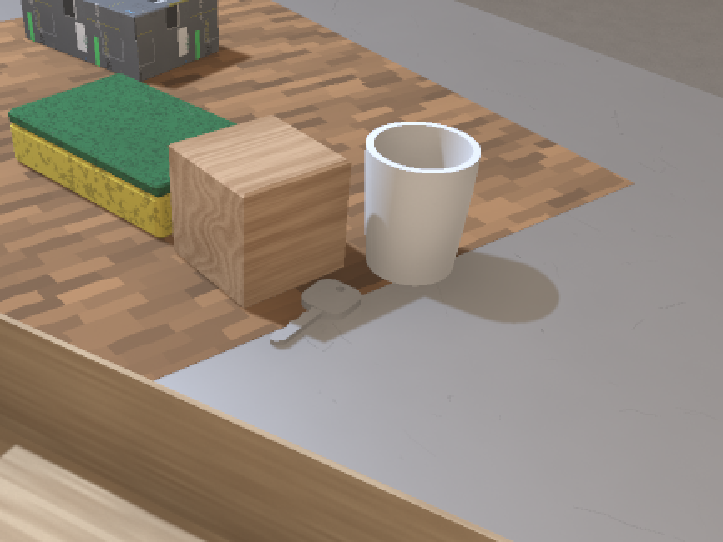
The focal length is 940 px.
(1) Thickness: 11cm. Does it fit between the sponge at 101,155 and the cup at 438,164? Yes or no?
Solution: no
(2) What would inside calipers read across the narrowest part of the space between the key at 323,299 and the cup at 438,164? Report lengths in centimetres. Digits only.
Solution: 2
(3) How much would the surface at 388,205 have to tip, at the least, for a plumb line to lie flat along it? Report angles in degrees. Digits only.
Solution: 4
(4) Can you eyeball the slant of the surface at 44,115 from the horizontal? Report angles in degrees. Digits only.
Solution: 0
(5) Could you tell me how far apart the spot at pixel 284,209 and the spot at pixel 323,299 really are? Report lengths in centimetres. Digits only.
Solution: 4
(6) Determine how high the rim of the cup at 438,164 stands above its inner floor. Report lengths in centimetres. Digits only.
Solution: 5
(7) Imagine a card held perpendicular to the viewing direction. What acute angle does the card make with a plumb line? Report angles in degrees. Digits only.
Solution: 33
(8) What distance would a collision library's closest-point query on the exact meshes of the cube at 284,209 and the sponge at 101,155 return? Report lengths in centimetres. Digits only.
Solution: 1
